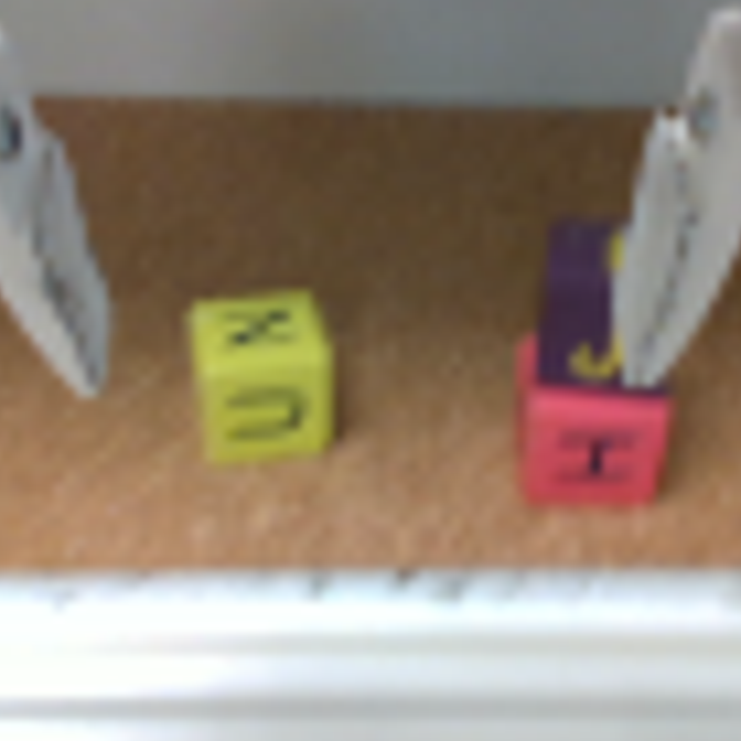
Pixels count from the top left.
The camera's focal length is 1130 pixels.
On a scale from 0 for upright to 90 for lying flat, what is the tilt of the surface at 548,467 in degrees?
approx. 3°
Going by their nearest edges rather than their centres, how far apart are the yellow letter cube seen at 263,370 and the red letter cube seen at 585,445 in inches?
approx. 2 inches
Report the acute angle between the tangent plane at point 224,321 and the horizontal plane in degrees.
approx. 5°
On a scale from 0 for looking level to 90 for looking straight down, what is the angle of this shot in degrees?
approx. 37°
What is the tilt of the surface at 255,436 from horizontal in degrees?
approx. 90°
